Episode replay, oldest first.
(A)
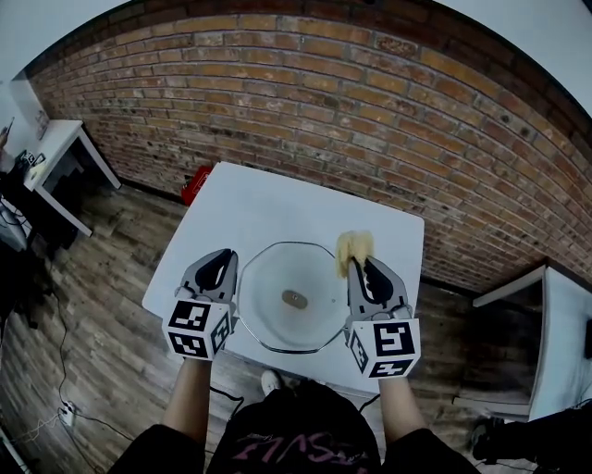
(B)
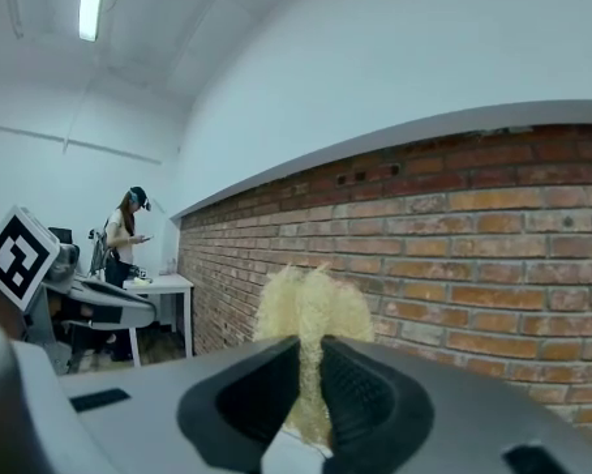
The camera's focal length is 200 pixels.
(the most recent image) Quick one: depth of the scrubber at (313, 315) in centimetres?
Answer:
11.0 centimeters
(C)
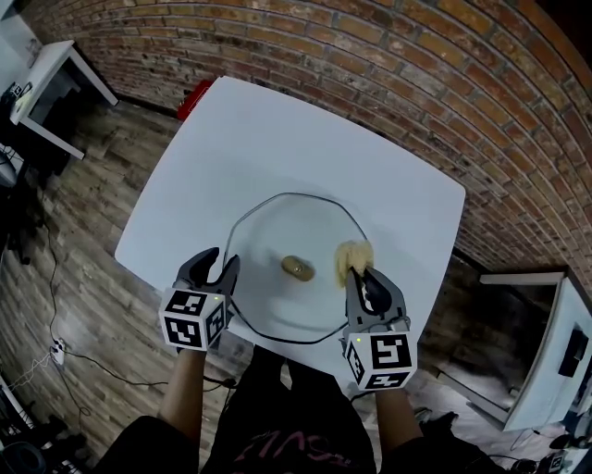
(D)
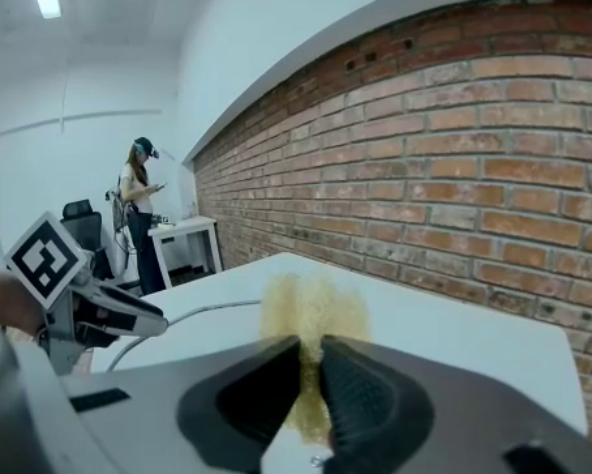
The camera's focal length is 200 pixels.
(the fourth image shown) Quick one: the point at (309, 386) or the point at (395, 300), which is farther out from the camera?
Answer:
The point at (395, 300)
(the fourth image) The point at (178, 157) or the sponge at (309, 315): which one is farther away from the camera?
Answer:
The point at (178, 157)
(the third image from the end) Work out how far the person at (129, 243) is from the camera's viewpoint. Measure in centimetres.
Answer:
150.7 centimeters
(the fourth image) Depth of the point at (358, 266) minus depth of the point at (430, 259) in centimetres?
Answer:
19.4 centimeters
